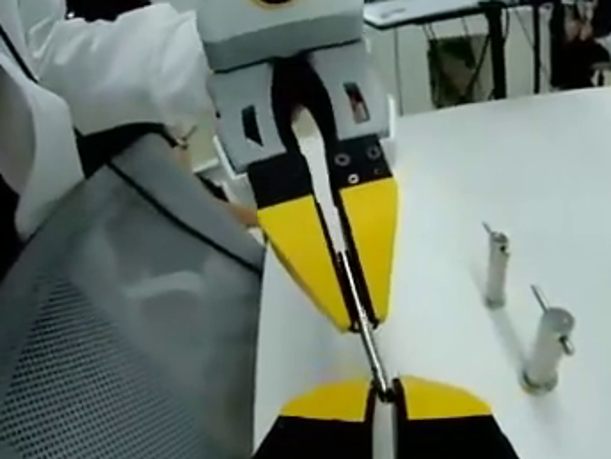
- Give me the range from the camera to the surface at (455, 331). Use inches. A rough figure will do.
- Estimated at 10 inches.
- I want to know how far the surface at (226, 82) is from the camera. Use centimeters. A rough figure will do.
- Around 16 centimeters.
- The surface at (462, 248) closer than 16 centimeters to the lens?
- no
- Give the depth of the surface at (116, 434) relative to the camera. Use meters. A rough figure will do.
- It's about 0.19 meters away.
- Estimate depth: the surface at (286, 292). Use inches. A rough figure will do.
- 13 inches.
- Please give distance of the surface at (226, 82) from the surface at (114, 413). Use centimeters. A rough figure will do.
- My estimate is 21 centimeters.
